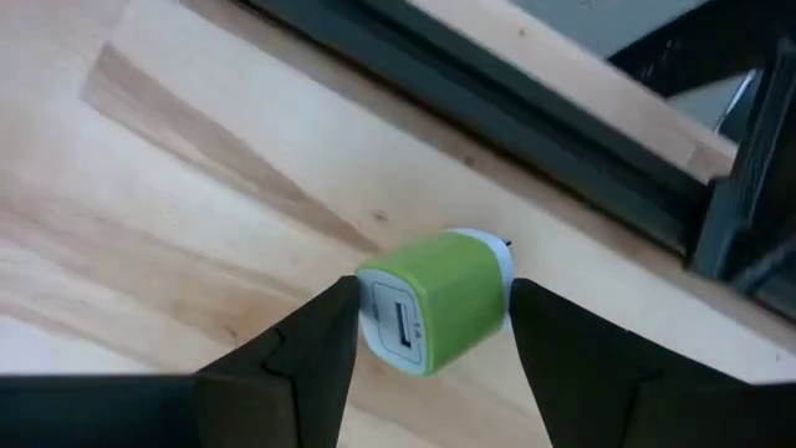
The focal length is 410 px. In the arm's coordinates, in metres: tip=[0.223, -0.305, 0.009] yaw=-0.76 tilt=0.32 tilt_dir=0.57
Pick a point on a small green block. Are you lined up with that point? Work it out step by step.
Small green block: pixel (435, 316)
Where the gripper would land: (438, 294)
Offset right in the picture ≈ -0.003 m
Offset up in the picture ≈ -0.001 m
Picture right, in the arm's axes = (cos(yaw), sin(yaw)) = (cos(-0.76), sin(-0.76)) = (0.725, -0.689)
Picture up, in the arm's axes = (-sin(yaw), cos(yaw)) = (0.689, 0.725)
Move = offset right × picture right + offset up × picture up = -0.003 × (0.725, -0.689) + (-0.001) × (0.689, 0.725) = (-0.003, 0.001) m
New position = tip + move = (0.223, -0.305) + (-0.003, 0.001) = (0.220, -0.304) m
Length of the move = √((-0.003)² + 0.001²) = 0.003 m
Lined up (within 0.02 m)? 0.003 < 0.02, so yes
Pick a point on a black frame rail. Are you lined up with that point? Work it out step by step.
Black frame rail: pixel (522, 118)
Where the gripper would land: (438, 294)
Offset right in the picture ≈ 0.025 m
Offset up in the picture ≈ 0.050 m
Picture right, in the arm's axes = (cos(yaw), sin(yaw)) = (cos(-0.76), sin(-0.76)) = (0.725, -0.689)
Picture up, in the arm's axes = (-sin(yaw), cos(yaw)) = (0.689, 0.725)
Move = offset right × picture right + offset up × picture up = 0.025 × (0.725, -0.689) + 0.050 × (0.689, 0.725) = (0.053, 0.019) m
New position = tip + move = (0.223, -0.305) + (0.053, 0.019) = (0.276, -0.286) m
Length of the move = √(0.053² + 0.019²) = 0.056 m
Lined up (within 0.02 m)? 0.056 ≥ 0.02, so no
